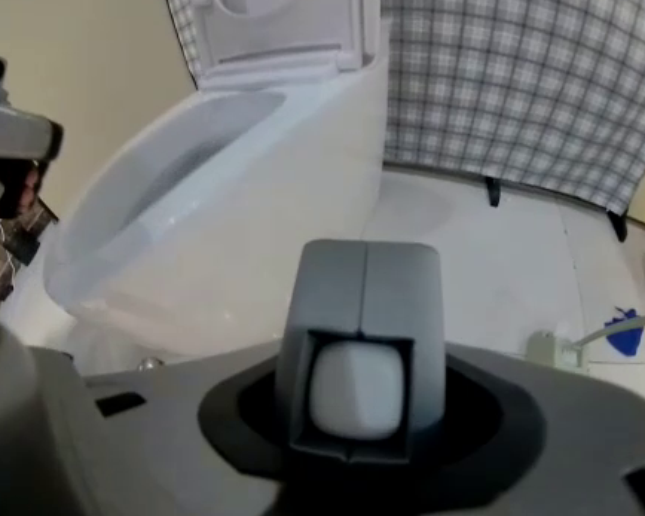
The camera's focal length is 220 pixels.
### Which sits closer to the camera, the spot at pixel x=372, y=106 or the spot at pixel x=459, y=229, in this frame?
The spot at pixel x=372, y=106.

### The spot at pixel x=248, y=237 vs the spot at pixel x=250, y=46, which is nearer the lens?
The spot at pixel x=248, y=237, it seems.

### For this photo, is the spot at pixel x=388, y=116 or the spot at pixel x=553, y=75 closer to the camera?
The spot at pixel x=553, y=75 is the nearer one.

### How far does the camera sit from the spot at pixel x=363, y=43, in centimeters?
It's roughly 24.6 centimetres from the lens.

